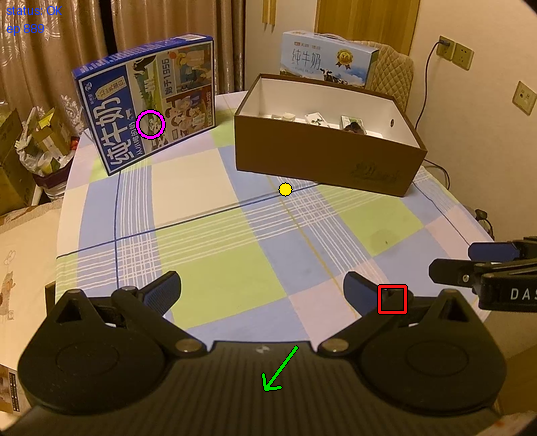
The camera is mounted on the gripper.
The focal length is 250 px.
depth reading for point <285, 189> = 0.451 meters.
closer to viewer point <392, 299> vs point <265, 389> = Point <265, 389>.
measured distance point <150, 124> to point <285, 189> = 0.302 meters.
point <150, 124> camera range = 0.453 meters.
